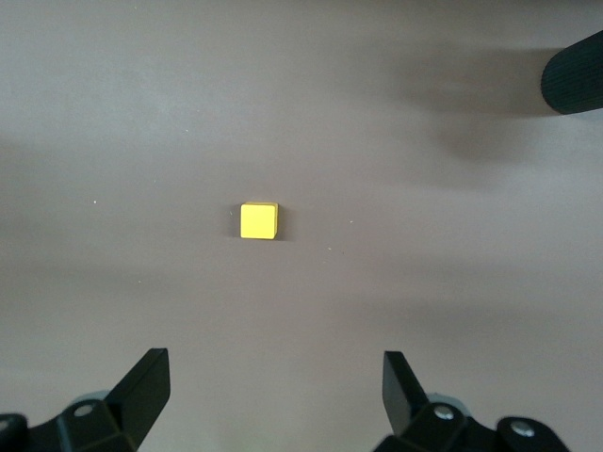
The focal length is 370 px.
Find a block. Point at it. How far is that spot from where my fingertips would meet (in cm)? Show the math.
Where the fingertips would meet: pixel (279, 360), depth ≈ 16.4 cm
Block: pixel (258, 216), depth ≈ 53.0 cm
Ahead = object depth - fingertip depth = 53.0 - 16.4 = 36.6 cm
Right of the fingertips ≈ -5.5 cm
Down from the fingertips ≈ -7.6 cm
Distance = sqrt(ahead^2 + right^2 + down^2) = sqrt(36.6^2 + (-5.5)^2 + (-7.6)^2) = 37.8 cm
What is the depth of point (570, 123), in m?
0.548
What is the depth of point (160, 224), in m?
0.585
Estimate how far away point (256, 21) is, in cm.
52.9
